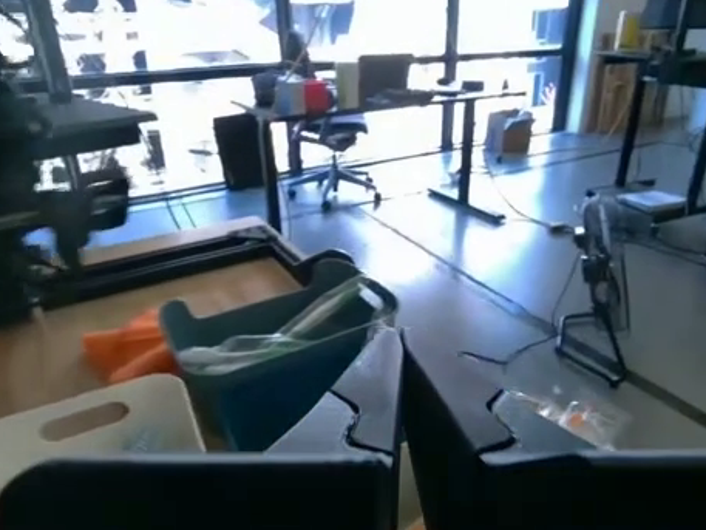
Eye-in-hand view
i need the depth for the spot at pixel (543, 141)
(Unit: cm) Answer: The spot at pixel (543, 141) sits about 502.7 cm away.
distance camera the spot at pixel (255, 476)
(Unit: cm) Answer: About 3.5 cm.
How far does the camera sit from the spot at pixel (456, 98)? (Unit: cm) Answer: Its depth is about 271.3 cm.
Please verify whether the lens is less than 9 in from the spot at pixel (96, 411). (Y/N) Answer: N
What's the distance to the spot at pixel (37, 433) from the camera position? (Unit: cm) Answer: About 34.6 cm from the camera.
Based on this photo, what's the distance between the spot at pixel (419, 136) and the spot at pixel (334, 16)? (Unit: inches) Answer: About 49.2 in apart.
